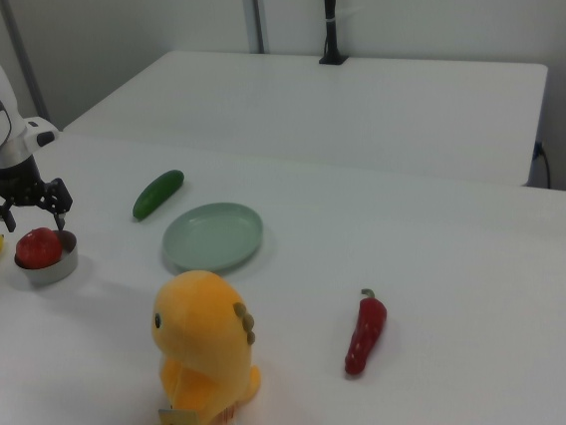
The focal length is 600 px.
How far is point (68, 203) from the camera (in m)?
1.098
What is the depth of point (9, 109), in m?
0.952
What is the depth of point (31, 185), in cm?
104.3
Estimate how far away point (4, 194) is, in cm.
106.9
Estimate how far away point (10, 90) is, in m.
0.955
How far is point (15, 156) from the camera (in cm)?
99.0
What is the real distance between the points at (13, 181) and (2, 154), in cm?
6.0
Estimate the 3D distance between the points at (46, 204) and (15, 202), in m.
0.055
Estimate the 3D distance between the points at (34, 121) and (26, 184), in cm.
11.0
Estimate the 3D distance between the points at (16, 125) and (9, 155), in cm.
5.0
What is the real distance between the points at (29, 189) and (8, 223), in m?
0.102
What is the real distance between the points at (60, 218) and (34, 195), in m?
0.069
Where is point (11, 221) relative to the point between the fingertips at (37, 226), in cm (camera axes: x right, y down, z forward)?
-4.5, -1.0, -0.9
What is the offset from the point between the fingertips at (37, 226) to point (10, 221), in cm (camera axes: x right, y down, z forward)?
-4.5, -1.0, -1.3
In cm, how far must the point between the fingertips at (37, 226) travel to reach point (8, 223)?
5.1
